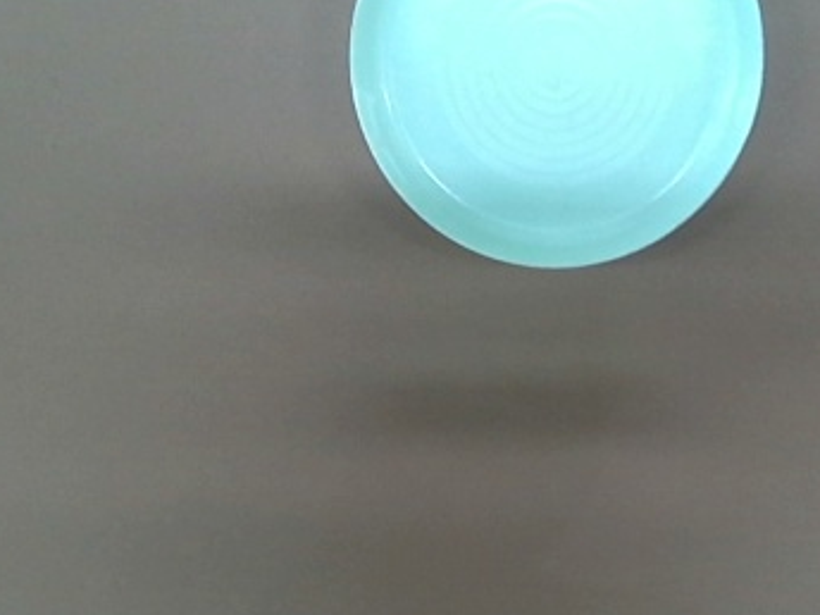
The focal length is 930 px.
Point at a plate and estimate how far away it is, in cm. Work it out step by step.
Pixel: (558, 25)
Edge pixels: (351, 53), (763, 53)
Span in pixels = 763 - 351 = 412 px
True span ≈ 18.5 cm
Depth = focal length × true span / span in pixels = 930 × 18.5 / 412 = 41.8 cm
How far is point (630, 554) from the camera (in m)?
0.501
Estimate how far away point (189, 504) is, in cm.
50.1
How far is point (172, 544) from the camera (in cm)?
50.9
